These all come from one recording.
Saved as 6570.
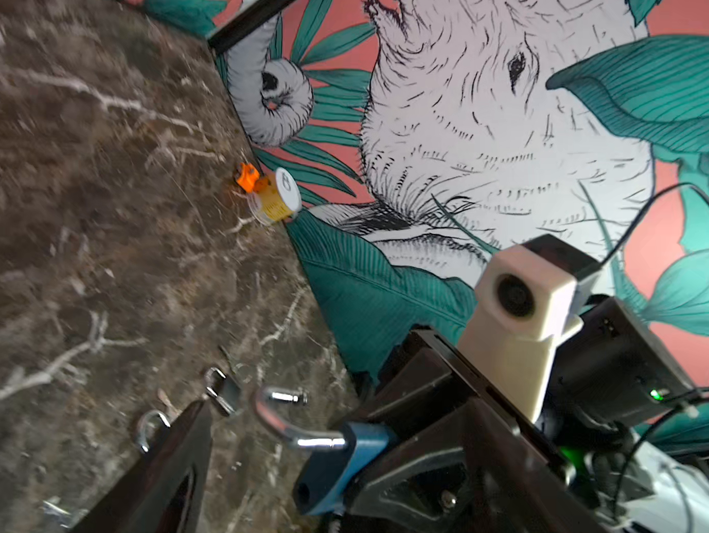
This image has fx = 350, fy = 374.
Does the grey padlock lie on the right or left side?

Left

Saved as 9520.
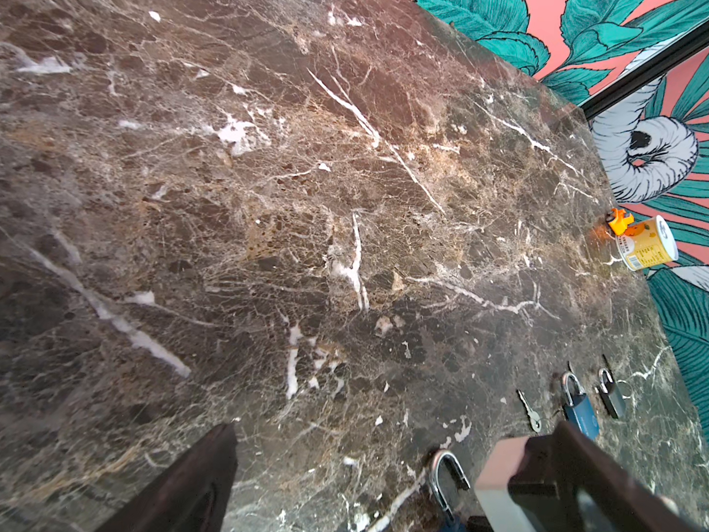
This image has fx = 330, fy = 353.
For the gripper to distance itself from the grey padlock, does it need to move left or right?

Left

